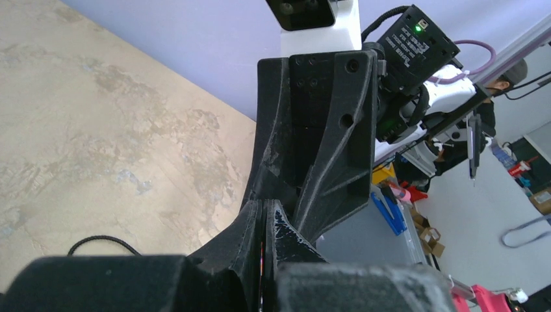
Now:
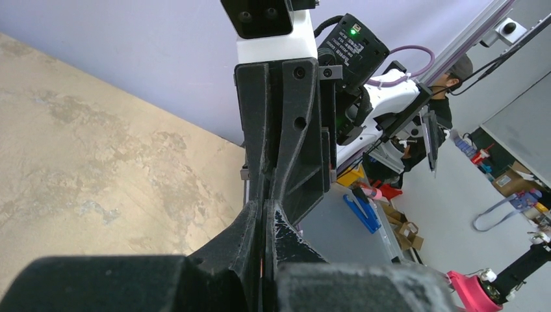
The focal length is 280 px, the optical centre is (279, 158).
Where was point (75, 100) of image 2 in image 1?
[118, 70]
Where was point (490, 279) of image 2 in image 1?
[520, 299]
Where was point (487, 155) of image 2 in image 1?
[528, 168]
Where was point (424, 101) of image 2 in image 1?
[479, 102]
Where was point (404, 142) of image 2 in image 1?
[439, 145]
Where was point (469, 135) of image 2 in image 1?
[510, 145]
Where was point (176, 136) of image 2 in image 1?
[210, 115]
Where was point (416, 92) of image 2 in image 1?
[472, 92]
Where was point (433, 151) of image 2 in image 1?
[475, 158]
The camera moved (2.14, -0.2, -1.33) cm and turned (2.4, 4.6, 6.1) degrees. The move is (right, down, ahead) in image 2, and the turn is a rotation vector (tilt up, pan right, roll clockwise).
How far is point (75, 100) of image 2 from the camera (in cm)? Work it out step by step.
Match in image 1: (118, 70)
Lens distortion: small
With the camera's turn undone = (118, 70) rotated by (-2.4, -4.6, -6.1) degrees = (80, 98)
Disparity in x = 80 - 75 = 5 px, too small to triangulate
Depth by eye ≈ 57.7 cm
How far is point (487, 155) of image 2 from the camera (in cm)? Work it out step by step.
Match in image 1: (528, 168)
Lens distortion: small
With the camera's turn undone = (528, 168) rotated by (-2.4, -4.6, -6.1) degrees = (491, 155)
Disparity in x = 491 - 487 = 4 px, too small to triangulate
Depth by eye ≈ 261.3 cm
